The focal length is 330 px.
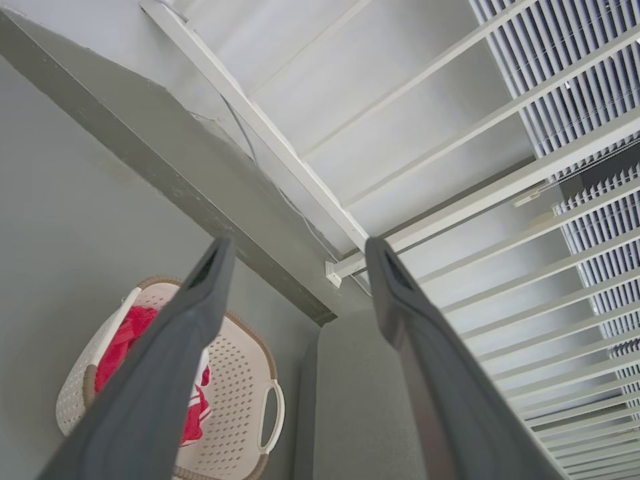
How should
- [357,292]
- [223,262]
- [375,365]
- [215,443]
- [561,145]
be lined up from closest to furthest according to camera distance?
[223,262] → [215,443] → [375,365] → [561,145] → [357,292]

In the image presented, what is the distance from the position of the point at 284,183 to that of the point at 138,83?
535 mm

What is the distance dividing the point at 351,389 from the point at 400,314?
639mm

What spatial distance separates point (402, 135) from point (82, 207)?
91.2cm

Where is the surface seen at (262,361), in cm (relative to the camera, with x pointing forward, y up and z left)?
(57.3, -21.6, 10.3)

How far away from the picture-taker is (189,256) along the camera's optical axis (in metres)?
0.706

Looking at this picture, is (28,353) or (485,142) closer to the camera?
(28,353)

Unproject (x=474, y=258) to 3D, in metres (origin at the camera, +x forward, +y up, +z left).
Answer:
(1.075, -0.057, -0.486)

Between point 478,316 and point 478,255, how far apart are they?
0.356m

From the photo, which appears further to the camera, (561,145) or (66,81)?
(561,145)

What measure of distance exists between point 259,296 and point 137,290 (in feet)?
1.527

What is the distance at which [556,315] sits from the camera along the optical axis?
126.9 centimetres

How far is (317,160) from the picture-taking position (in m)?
1.104

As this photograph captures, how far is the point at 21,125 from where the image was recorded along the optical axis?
50.2 centimetres

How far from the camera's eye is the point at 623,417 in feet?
4.850

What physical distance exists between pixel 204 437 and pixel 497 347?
125.3cm

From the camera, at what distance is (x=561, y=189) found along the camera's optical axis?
0.954 metres

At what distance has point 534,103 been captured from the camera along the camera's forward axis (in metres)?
0.809

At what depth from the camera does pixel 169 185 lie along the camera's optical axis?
0.711 m

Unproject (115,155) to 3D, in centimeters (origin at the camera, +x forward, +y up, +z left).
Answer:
(65.5, 18.6, 44.8)

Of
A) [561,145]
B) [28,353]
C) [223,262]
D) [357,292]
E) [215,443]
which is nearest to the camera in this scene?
[223,262]

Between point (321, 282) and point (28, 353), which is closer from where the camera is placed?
point (28, 353)

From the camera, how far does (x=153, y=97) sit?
75.3 centimetres
